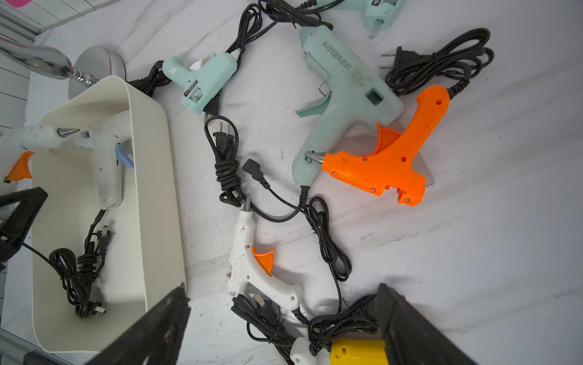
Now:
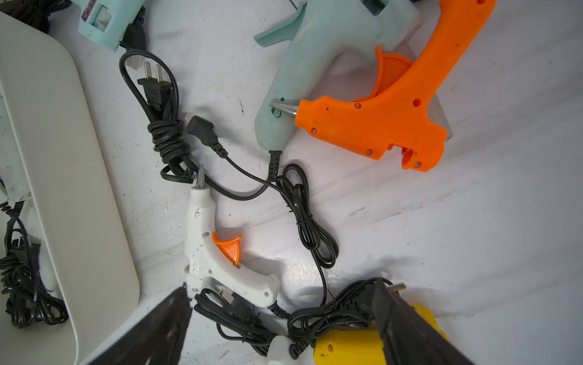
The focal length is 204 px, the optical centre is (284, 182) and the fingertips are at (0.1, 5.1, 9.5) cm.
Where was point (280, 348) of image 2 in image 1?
[302, 345]
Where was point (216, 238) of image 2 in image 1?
[254, 251]
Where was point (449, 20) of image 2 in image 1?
[421, 111]
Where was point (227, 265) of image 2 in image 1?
[262, 273]
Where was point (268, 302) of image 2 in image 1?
[293, 305]
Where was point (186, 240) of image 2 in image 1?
[232, 250]
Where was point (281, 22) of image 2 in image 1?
[313, 102]
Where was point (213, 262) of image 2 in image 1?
[251, 269]
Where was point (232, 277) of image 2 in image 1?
[265, 283]
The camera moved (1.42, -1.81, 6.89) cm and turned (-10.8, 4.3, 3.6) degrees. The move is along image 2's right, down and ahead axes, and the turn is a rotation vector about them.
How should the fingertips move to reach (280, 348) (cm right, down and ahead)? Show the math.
Same point in image 1: (302, 345)
Lens distortion: small
With the camera's turn undone = (302, 345) rotated by (10.8, -4.3, -3.6) degrees = (293, 288)
Shift in y = 288 - 348 = -60 px
Pixels from centre = 288 - 182 = 106 px
Depth = (focal length * move down - pixels from centre * move ahead) / shift = (204 * (-1.81) - 106 * 6.89) / (-60) = (-369.24 - 730.34) / (-60) = -1099.58 / (-60) = 18.3 cm
Right of the camera: about -0.4 cm
Down from the camera: about 13.9 cm
From the fingertips = (right, down, depth) - fingertips = (-0.4, 13.9, 18.3) - (0.1, 5.1, 9.5) = (-0.5, 8.8, 8.8) cm
Would closing now pinch that exact spot? no
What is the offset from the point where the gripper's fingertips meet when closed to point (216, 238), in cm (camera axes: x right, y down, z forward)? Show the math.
Same point in image 1: (254, 251)
Lens distortion: small
With the camera's turn undone = (254, 251) rotated by (10.8, -4.3, -3.6) degrees = (243, 213)
Shift in x = 243 - 216 = 27 px
Pixels from centre = 243 - 284 = -41 px
Depth = (focal length * move right - pixels from centre * move ahead) / shift = (204 * 1.42 - (-41) * 6.89) / 27 = (289.68 - (-282.49)) / 27 = 572.17 / 27 = 21.2 cm
Right of the camera: about -7.1 cm
Down from the camera: about 5.4 cm
From the fingertips = (right, down, depth) - fingertips = (-7.1, 5.4, 21.2) - (0.1, 5.1, 9.5) = (-7.2, 0.3, 11.7) cm
Would closing now pinch that exact spot? no
